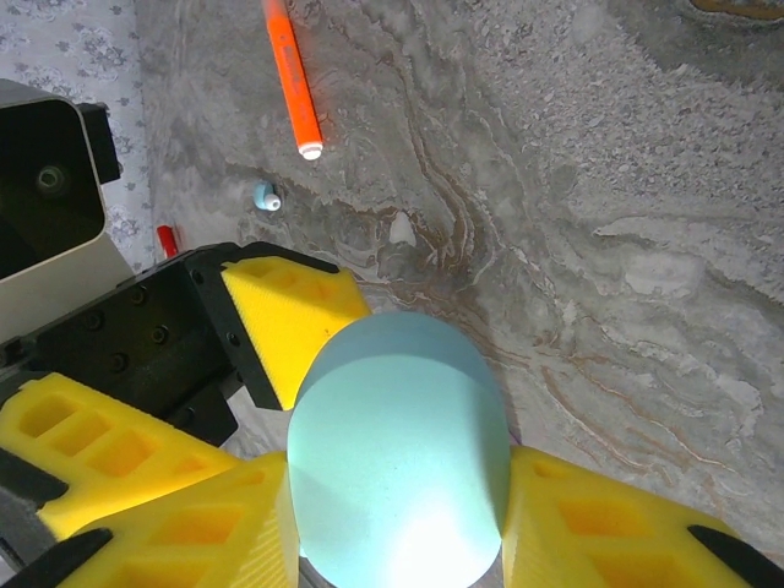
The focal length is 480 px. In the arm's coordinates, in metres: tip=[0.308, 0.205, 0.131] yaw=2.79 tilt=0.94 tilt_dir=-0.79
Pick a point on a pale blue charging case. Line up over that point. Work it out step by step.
Pale blue charging case: pixel (398, 442)
Spot straight below the gripper: (399, 475)
Error right in the picture ≈ 0.009 m
Error up in the picture ≈ 0.012 m
Picture right, in the arm's axes = (cos(yaw), sin(yaw)) = (cos(2.79), sin(2.79)) = (-0.939, 0.344)
Picture up, in the arm's axes = (-sin(yaw), cos(yaw)) = (-0.344, -0.939)
Move = error right * picture right + error up * picture up = 0.009 * (-0.939, 0.344) + 0.012 * (-0.344, -0.939) = (-0.013, -0.008) m
Target = tip + move = (0.308, 0.205) + (-0.013, -0.008) = (0.295, 0.197) m
Length of the move = sqrt((-0.013)^2 + (-0.008)^2) = 0.015 m
Lined up already (within 0.02 m)? 0.015 < 0.02, so yes
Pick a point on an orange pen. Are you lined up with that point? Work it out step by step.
Orange pen: pixel (292, 80)
Spot straight below the gripper: (399, 475)
Error right in the picture ≈ -0.218 m
Error up in the picture ≈ 0.154 m
Picture right, in the arm's axes = (cos(yaw), sin(yaw)) = (cos(2.79), sin(2.79)) = (-0.939, 0.344)
Picture up, in the arm's axes = (-sin(yaw), cos(yaw)) = (-0.344, -0.939)
Move = error right * picture right + error up * picture up = -0.218 * (-0.939, 0.344) + 0.154 * (-0.344, -0.939) = (0.152, -0.220) m
Target = tip + move = (0.308, 0.205) + (0.152, -0.220) = (0.460, -0.015) m
Length of the move = sqrt(0.152^2 + (-0.220)^2) = 0.267 m
Lined up (within 0.02 m)? 0.267 >= 0.02, so no
